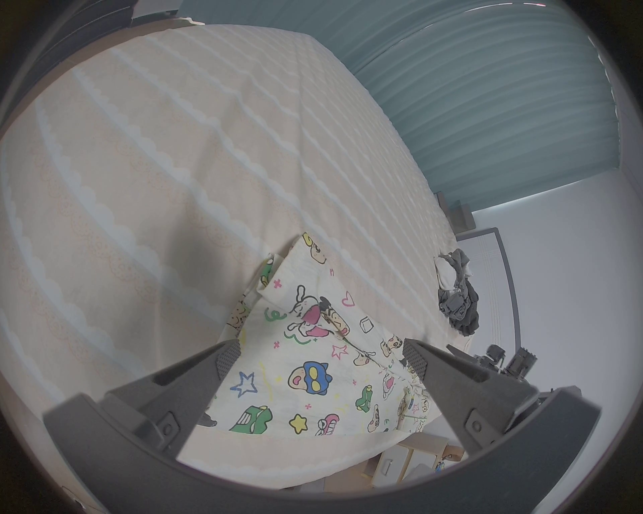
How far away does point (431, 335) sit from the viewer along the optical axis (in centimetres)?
50.6

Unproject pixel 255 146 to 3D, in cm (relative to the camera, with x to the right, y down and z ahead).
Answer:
(-8.7, -14.7, 19.7)

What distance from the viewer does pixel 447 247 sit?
0.99m

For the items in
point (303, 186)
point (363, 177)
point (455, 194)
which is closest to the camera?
point (303, 186)

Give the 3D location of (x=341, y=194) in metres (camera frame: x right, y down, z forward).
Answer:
(0.036, -0.112, 0.300)

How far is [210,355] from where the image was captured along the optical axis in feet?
0.21

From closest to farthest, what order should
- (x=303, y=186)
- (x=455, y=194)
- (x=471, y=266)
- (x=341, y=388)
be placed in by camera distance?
(x=341, y=388)
(x=303, y=186)
(x=471, y=266)
(x=455, y=194)

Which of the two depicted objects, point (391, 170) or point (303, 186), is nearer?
point (303, 186)

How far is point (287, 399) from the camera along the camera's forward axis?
0.480ft

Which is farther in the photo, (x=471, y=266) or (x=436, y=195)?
(x=436, y=195)

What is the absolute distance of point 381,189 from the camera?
43.8cm

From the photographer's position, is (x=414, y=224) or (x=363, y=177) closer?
(x=363, y=177)

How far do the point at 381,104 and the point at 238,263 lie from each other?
147.0 cm

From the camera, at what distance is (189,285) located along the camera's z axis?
12.4 cm

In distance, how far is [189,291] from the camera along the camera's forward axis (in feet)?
0.40

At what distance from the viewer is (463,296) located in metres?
0.64

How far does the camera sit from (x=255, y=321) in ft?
0.49

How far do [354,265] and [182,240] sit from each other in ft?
0.78

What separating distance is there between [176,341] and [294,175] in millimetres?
238

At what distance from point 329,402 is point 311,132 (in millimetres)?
434

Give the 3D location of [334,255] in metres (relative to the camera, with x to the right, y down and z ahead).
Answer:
(0.019, -0.003, 0.254)

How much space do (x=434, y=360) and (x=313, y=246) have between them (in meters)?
0.16

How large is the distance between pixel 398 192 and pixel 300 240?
1.630 feet
